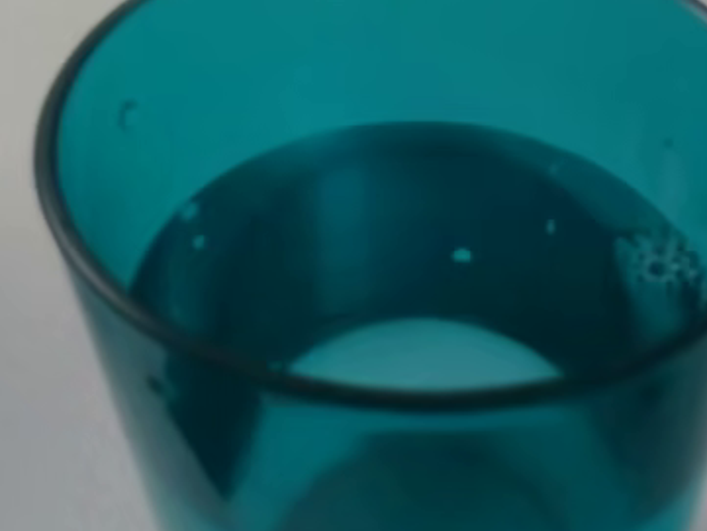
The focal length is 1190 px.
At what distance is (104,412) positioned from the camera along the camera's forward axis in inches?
8.09

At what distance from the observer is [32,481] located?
197mm

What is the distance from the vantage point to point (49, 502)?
0.635ft

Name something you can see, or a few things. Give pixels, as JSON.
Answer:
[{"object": "cup", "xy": [422, 343]}]

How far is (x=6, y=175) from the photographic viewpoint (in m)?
0.247

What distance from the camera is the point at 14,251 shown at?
0.232m

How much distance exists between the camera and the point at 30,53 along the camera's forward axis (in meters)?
0.274

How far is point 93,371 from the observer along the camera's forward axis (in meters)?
0.212
